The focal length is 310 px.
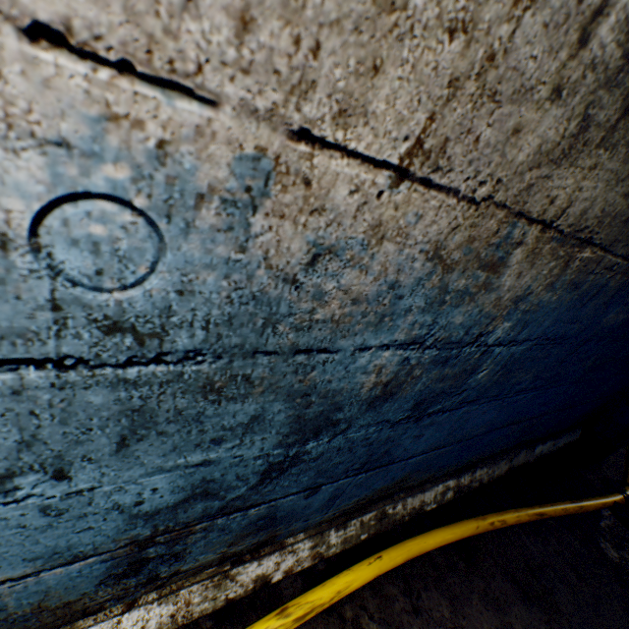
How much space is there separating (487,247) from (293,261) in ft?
1.35

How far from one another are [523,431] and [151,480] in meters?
2.24

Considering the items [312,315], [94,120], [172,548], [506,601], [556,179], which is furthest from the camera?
[506,601]

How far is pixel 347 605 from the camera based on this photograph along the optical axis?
1352 mm

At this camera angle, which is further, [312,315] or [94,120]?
[312,315]

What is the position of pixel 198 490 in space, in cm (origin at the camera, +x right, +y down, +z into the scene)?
(-28, 42, 75)

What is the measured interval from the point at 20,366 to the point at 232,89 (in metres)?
0.40

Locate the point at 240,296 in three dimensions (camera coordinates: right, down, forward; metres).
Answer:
(-0.11, -0.03, 0.45)

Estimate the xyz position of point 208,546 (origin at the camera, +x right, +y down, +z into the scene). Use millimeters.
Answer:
(-339, 746, 1009)

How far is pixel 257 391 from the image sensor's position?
0.60 meters

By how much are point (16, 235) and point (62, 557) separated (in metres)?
0.77

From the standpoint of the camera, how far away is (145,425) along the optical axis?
0.53m

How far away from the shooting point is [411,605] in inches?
56.6

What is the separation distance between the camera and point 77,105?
0.85 feet

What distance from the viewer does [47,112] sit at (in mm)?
254

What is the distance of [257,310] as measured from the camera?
1.56 feet

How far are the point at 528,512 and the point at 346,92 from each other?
2650mm

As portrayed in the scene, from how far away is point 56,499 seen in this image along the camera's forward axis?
1.83 ft

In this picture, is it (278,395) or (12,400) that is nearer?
(12,400)

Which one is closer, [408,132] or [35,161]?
[35,161]

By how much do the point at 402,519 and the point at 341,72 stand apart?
1.99 metres

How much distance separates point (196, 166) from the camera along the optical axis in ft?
1.06

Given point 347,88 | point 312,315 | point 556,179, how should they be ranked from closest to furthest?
point 347,88 → point 312,315 → point 556,179
